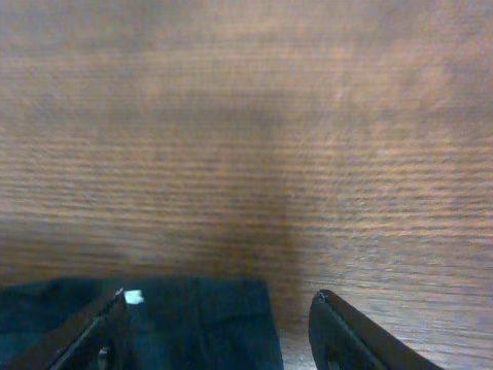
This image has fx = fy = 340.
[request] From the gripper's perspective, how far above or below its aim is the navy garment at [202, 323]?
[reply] down: 1.9 centimeters
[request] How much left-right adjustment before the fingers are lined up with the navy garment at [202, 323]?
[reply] left: 0.5 centimeters
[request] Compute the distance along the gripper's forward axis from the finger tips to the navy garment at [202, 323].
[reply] 1.2 centimeters
